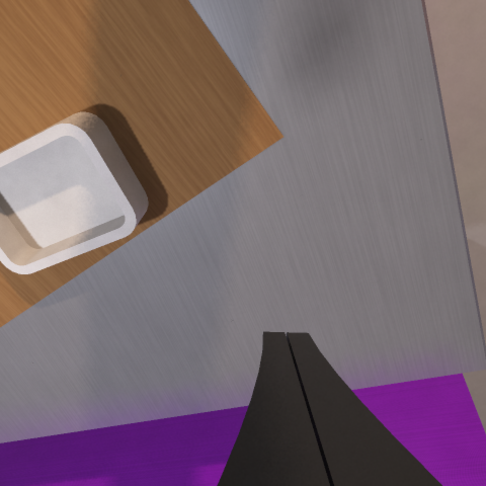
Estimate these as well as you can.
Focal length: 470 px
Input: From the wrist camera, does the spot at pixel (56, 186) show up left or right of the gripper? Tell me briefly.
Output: From what I can see, left.
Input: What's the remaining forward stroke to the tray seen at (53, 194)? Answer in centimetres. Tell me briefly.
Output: 20.4 cm.
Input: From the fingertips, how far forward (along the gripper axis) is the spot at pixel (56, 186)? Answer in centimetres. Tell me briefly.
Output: Something like 20.2 cm.
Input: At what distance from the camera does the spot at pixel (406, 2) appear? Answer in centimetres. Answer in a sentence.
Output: I'd estimate 25.5 cm.
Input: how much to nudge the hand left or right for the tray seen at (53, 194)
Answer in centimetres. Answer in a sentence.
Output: That's 14.7 cm left.
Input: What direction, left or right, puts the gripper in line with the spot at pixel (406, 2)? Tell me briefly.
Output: Confirmed: right.
